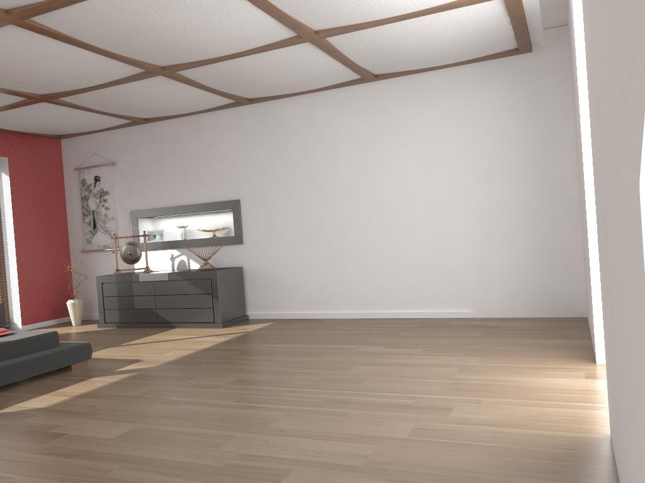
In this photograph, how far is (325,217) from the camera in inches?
234

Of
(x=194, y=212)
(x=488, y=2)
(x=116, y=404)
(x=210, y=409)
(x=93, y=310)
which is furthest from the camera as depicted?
(x=93, y=310)

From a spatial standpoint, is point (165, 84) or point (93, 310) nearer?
point (165, 84)

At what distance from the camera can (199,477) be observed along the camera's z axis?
2196mm

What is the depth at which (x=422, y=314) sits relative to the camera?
18.2ft

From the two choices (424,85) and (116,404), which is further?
(424,85)

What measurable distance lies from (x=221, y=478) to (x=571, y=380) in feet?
6.62

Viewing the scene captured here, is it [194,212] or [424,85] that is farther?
[194,212]

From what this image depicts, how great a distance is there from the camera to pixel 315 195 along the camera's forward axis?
5.98 meters

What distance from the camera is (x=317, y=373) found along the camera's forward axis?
367 cm

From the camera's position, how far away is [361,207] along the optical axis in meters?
5.78

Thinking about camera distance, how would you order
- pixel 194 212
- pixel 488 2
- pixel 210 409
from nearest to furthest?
pixel 210 409 → pixel 488 2 → pixel 194 212

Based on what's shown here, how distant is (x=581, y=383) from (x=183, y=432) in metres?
2.11

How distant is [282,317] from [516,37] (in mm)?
3613

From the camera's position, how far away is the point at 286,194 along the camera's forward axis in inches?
241

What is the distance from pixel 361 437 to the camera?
2.49 m

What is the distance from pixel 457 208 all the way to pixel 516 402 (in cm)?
283

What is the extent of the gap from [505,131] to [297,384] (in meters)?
3.18

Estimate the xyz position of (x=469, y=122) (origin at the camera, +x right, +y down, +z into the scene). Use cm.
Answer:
(140, -113, 531)

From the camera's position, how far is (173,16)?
11.4 feet

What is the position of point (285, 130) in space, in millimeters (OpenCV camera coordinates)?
(-402, -1212, 6091)

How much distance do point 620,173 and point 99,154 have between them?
7006mm

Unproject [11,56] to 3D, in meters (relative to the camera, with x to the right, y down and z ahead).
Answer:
(-2.22, -1.32, 3.98)
